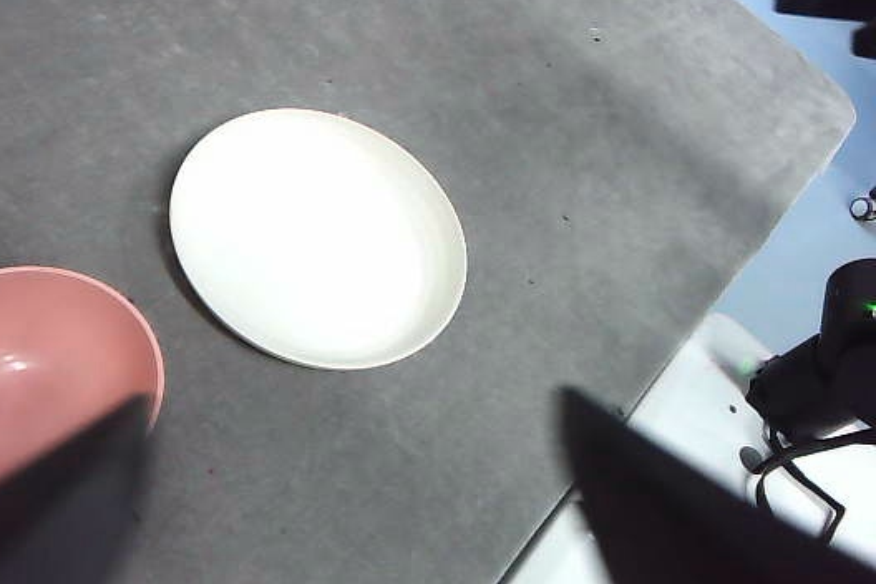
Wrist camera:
1. does the gripper need to shift left to line up with the bowl seen at (x=14, y=377)
Return a boolean.
true
2. The bowl seen at (x=14, y=377) — how far ahead of the fingertips along the approach axis? Tell me briefly.
9.4 inches in the pointing direction.
3. can u tell if the plate seen at (x=317, y=238) is left or right of gripper
Tell me briefly.
I'd say left.
4. Estimate the distance between the camera and the plate seen at (x=317, y=238). Tell me briefly.
About 20.1 inches.
